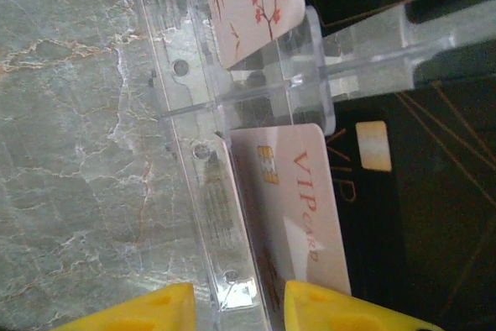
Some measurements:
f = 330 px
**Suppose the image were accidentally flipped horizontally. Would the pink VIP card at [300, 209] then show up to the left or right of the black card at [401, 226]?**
right

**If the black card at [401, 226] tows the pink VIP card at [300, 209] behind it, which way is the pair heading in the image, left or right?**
right

